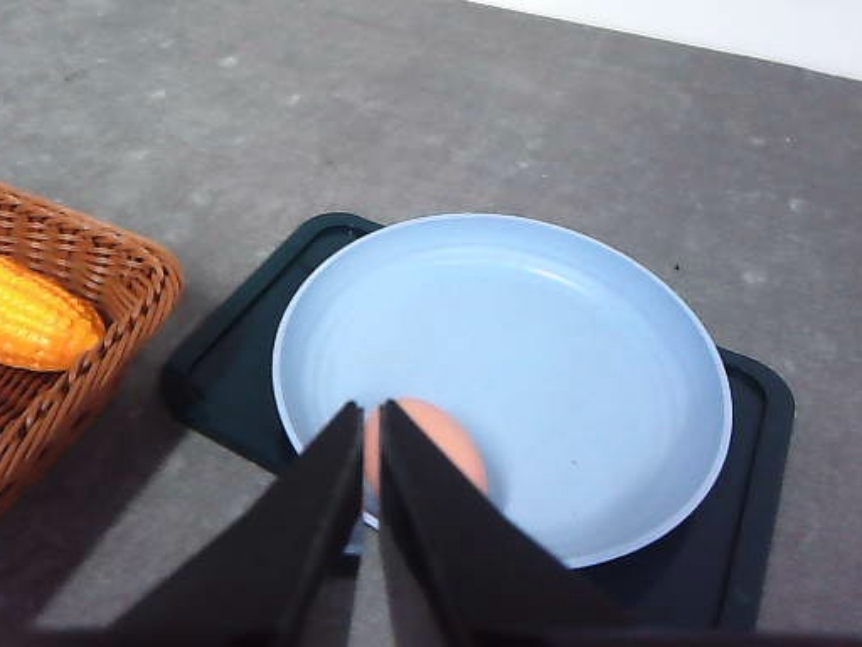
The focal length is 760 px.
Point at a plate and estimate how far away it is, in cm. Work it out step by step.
Position in the image: (583, 378)
Endpoints: (304, 284), (722, 462)
Size in pixels = √((722 − 304)² + (462 − 284)²) = 454 px
Real size ≈ 19.6 cm
Depth = focal length × real size / size in pixels = 760 × 19.6 / 454 = 32.8 cm
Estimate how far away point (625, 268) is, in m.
0.385
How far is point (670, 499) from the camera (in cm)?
29.6
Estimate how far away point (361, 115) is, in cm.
55.4
